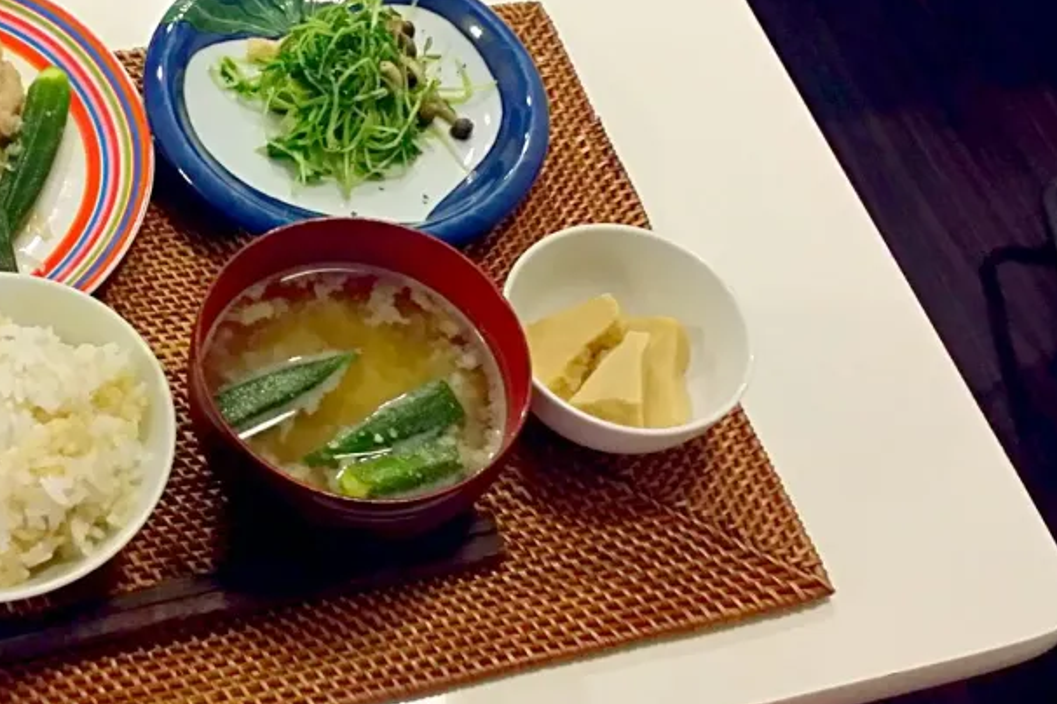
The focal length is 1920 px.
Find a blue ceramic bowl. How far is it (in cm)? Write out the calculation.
Pixel: (271, 18)
Opposite edges: (149, 56), (546, 129)
Apparent span = √((546 - 149)² + (129 - 56)²) = 404 px
True span ≈ 16.5 cm
Distance = focal length · true span / apparent span = 1920 · 16.5 / 404 = 78.4 cm
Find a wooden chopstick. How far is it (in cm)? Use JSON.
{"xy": [159, 612], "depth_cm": 63.7}
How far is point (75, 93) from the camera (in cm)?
75.8
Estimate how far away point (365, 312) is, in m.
0.684
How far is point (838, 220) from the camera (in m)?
0.793
